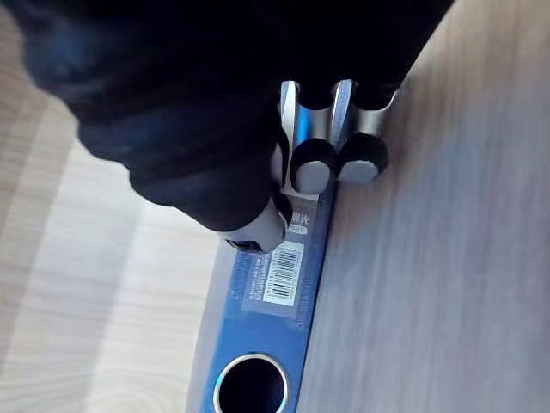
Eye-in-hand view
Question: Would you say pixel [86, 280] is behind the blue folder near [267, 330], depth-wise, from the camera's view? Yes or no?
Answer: Yes.

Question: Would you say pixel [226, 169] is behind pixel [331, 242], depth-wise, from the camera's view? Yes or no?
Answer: No.

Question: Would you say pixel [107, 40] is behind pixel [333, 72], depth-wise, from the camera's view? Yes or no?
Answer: No.

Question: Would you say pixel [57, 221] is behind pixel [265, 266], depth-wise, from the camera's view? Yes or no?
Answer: Yes.

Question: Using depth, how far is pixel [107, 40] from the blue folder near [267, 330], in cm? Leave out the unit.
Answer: 14.1

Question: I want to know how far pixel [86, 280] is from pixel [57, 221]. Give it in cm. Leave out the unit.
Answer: 6.9

